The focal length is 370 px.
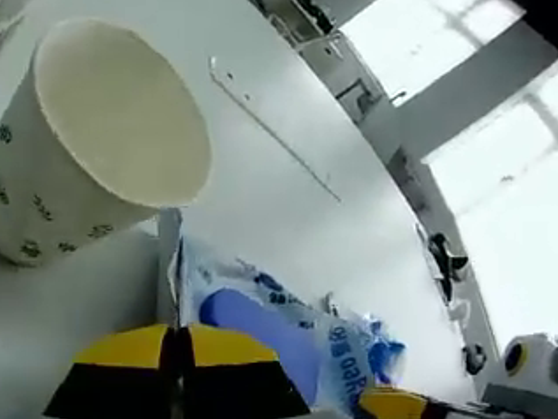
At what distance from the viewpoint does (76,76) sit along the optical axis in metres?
0.094

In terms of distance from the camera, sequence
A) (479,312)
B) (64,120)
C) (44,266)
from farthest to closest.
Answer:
(479,312), (44,266), (64,120)

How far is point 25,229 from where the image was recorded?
98 mm

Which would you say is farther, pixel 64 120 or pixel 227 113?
pixel 227 113

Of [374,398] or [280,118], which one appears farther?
[280,118]

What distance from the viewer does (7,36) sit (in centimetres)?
7.0

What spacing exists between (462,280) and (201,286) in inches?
71.35

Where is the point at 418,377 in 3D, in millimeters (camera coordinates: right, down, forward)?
(257, 291, 571)

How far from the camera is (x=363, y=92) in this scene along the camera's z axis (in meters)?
3.305

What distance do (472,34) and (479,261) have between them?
2.242 m

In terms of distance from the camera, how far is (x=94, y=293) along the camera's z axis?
0.488 feet

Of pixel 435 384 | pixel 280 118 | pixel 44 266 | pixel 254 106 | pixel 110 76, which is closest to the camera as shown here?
pixel 110 76

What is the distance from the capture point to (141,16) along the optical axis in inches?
12.15

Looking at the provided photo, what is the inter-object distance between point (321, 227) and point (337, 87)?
3.435 m

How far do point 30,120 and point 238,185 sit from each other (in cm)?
24.2

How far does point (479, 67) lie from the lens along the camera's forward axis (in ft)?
9.382

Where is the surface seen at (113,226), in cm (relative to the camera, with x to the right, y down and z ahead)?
(-4.6, 0.5, 9.8)

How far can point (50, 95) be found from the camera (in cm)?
7.4

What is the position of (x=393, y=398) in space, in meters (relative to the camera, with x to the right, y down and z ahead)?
(0.084, 0.127, 0.221)

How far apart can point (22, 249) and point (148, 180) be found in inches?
2.33

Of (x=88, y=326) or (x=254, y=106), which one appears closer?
(x=88, y=326)

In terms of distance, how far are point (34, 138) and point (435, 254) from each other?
181.3cm

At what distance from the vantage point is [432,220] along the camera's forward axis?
2.690 m
